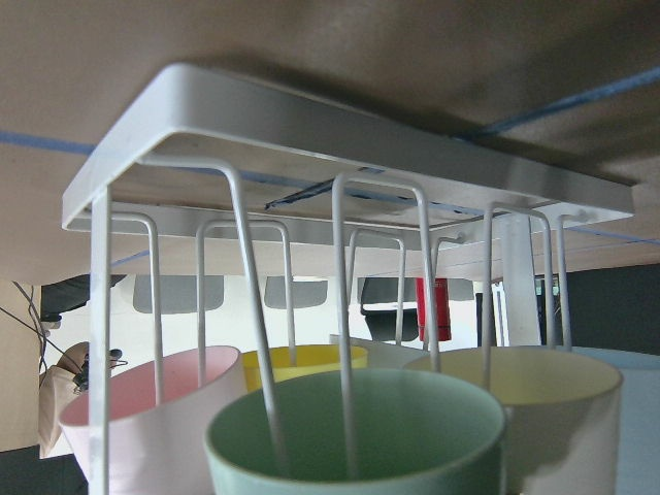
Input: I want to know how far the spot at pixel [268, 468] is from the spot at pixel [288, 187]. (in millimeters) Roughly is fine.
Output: Roughly 112 millimetres
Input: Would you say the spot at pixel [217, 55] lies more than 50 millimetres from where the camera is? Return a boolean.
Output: True
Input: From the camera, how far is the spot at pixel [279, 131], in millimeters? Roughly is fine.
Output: Roughly 111 millimetres
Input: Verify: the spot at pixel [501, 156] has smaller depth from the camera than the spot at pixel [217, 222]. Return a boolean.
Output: True
